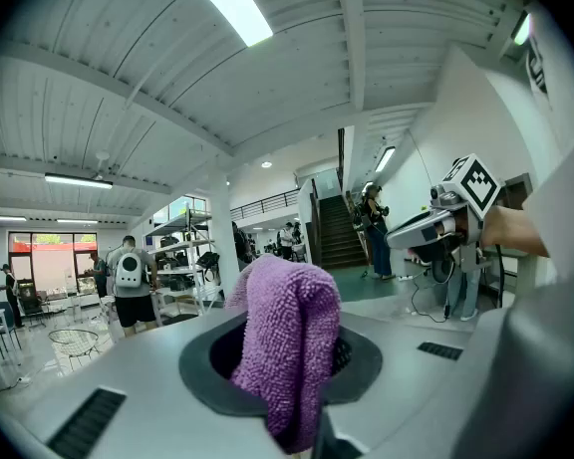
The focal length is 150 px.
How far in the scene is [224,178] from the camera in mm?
2414

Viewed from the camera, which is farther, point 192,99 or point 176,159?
point 176,159

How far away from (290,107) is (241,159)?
1.063m

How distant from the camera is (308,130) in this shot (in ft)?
5.967

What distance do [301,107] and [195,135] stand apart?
1.412 m

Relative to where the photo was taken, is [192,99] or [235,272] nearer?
[192,99]

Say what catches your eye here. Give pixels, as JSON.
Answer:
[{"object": "purple cloth", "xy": [290, 342]}]

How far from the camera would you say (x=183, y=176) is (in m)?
2.612

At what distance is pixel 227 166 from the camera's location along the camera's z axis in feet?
7.435

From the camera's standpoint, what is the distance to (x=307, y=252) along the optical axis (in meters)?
3.703

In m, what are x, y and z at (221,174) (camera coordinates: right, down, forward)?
(-1.121, -0.949, 2.364)

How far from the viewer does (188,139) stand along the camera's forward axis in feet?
5.674

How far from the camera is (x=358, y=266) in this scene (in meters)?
3.247

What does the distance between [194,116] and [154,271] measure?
2068 millimetres

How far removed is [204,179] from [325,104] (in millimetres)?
2358

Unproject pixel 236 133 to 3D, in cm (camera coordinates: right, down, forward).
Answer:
(-73.5, -141.8, 191.9)

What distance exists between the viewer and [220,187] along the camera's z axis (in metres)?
2.321

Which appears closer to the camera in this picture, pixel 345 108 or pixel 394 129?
pixel 345 108
